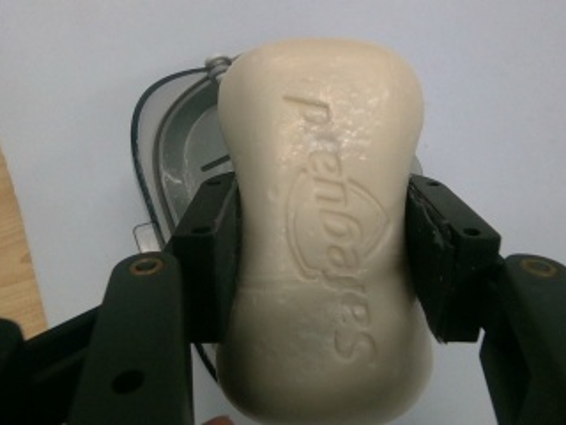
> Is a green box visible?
no
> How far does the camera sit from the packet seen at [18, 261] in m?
not in frame
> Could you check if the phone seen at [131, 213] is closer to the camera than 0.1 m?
no phone in this image
